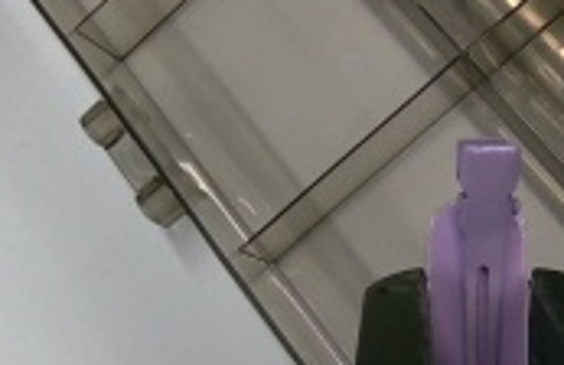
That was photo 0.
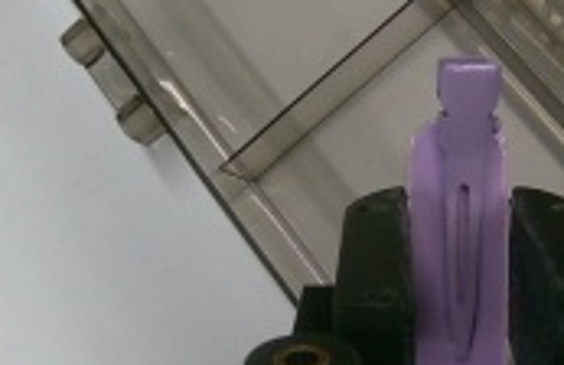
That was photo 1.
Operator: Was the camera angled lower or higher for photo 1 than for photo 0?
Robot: Lower
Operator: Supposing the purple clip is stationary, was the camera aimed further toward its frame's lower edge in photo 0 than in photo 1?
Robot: No
